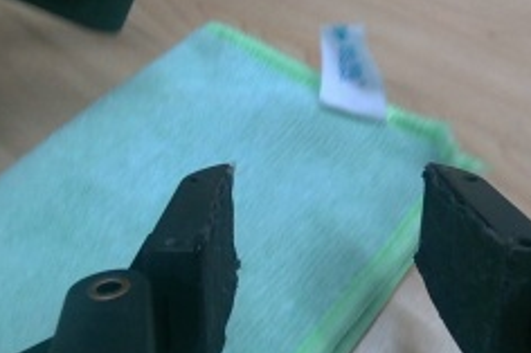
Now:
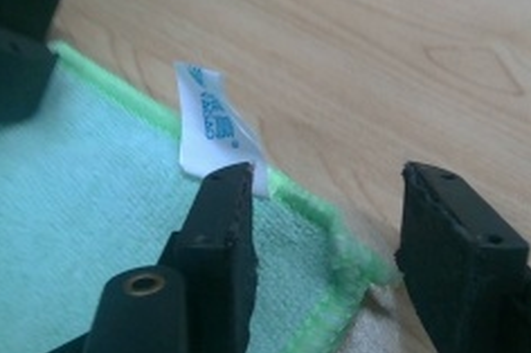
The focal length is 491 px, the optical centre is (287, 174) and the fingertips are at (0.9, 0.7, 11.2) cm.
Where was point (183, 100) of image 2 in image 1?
[324, 52]
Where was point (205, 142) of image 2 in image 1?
[340, 83]
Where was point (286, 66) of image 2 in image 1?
[383, 44]
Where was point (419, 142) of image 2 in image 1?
[489, 96]
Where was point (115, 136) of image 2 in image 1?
[263, 84]
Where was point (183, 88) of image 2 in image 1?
[325, 45]
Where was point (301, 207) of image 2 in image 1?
[412, 126]
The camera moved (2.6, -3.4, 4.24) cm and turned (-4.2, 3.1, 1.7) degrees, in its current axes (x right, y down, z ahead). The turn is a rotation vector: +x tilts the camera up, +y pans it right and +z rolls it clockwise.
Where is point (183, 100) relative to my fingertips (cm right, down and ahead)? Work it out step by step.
Match in image 1: (324, 52)
Lens distortion: small
Without the rotation = (324, 52) rotated by (4.2, -3.1, -1.7) degrees = (294, 13)
Shift in x = 294 - 183 = 111 px
Pixels from centre = 294 - 287 = 7 px
Depth = (focal length · move right - pixels from centre · move ahead) / shift = (491 · 2.6 - 7 · 4.24) / 111 = (1276.6 - 29.68) / 111 = 1246.92 / 111 = 11.2 cm
Right of the camera = (x - centre x) · depth / focal length = (183 - 287) · 11.2 / 491 = -2.4 cm
Down from the camera = (y - centre y) · depth / focal length = (100 - 174) · 11.2 / 491 = -1.7 cm
From the fingertips = (right, down, depth) - fingertips = (-2.4, -1.7, 11.2) - (0.9, 0.7, 11.2) = (-3.3, -2.4, 0.0) cm
Would closing now pinch that exact spot? no
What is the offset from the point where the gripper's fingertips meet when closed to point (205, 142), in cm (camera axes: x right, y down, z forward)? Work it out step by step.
Match in image 1: (340, 83)
Lens distortion: small
Without the rotation = (340, 83) rotated by (4.2, -3.1, -1.7) degrees = (311, 44)
Shift in x = 311 - 205 = 106 px
Pixels from centre = 311 - 287 = 24 px
Depth = (focal length · move right - pixels from centre · move ahead) / shift = (491 · 2.6 - 24 · 4.24) / 106 = (1276.6 - 101.76) / 106 = 1174.84 / 106 = 11.1 cm
Right of the camera = (x - centre x) · depth / focal length = (205 - 287) · 11.1 / 491 = -1.9 cm
Down from the camera = (y - centre y) · depth / focal length = (142 - 174) · 11.1 / 491 = -0.7 cm
From the fingertips = (right, down, depth) - fingertips = (-1.9, -0.7, 11.1) - (0.9, 0.7, 11.2) = (-2.8, -1.4, -0.1) cm
Would closing now pinch that exact spot? maybe
